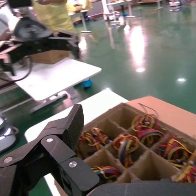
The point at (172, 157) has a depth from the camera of 39.6 cm.
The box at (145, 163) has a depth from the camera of 42.8 cm.
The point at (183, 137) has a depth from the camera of 43.2 cm.
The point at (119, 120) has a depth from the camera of 60.6 cm.
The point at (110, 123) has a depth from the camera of 57.3 cm.
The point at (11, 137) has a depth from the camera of 177.5 cm.
